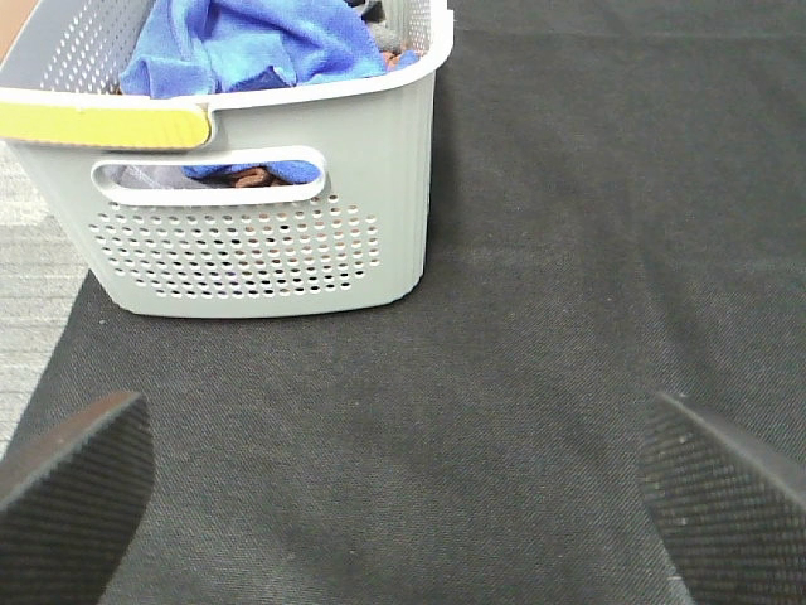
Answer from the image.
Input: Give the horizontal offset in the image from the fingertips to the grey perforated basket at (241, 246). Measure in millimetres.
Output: left 92
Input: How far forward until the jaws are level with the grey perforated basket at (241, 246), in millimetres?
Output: 254
